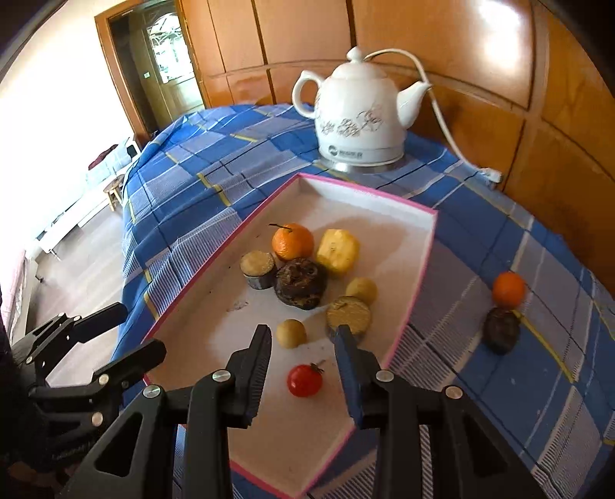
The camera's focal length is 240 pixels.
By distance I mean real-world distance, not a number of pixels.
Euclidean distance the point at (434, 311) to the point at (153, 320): 12 inches.
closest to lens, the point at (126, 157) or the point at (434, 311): The point at (434, 311).
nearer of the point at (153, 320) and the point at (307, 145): The point at (153, 320).
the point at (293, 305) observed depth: 8 inches.
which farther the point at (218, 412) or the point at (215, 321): The point at (215, 321).
